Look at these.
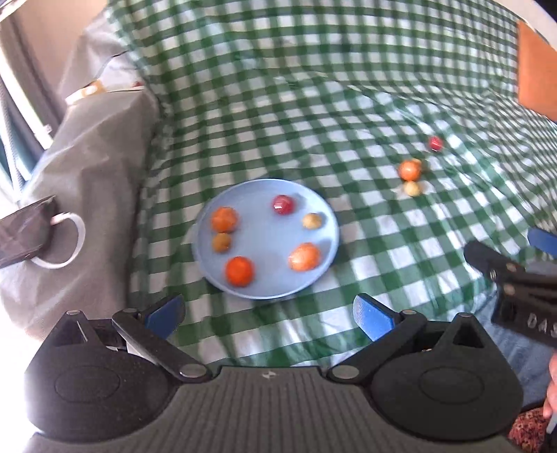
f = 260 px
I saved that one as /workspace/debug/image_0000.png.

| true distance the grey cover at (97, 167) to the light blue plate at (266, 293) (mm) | 293 |
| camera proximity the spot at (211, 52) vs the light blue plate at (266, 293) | light blue plate at (266, 293) |
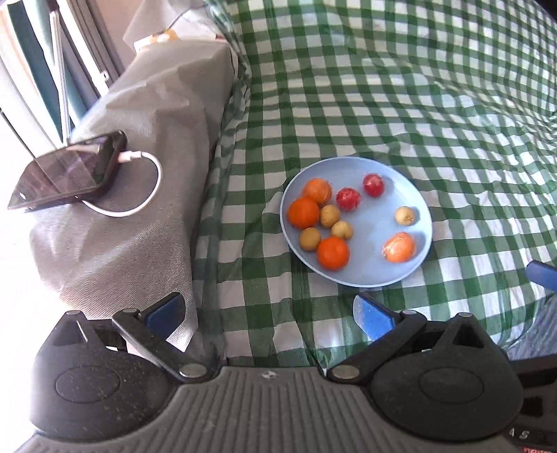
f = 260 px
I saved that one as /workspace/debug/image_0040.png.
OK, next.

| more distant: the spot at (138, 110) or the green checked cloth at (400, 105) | green checked cloth at (400, 105) |
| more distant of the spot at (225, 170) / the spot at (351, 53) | spot at (351, 53) |
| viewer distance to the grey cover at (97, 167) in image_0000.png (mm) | 300 |
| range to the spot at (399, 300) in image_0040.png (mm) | 268 |
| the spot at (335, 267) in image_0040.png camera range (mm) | 278 |
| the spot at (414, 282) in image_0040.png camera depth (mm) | 276 |
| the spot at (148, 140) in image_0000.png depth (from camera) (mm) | 465 |
